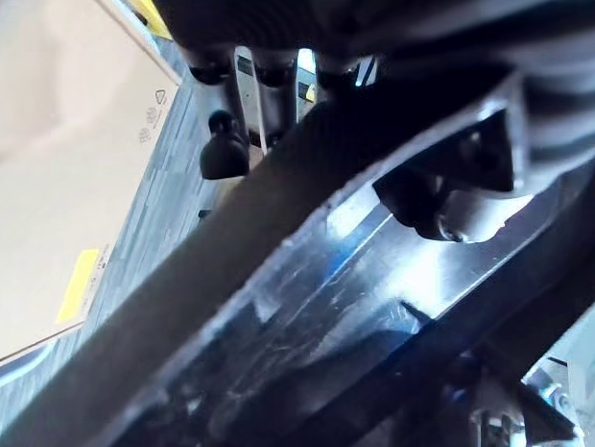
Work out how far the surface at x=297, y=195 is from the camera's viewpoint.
7.5 centimeters
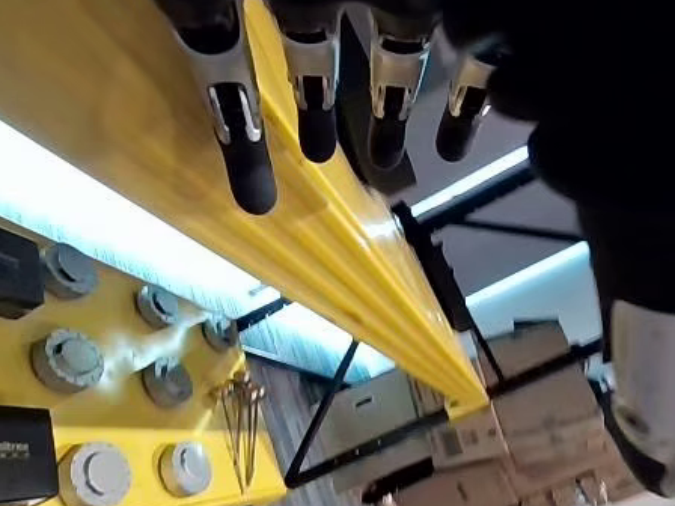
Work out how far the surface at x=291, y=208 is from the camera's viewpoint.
17.8 centimeters
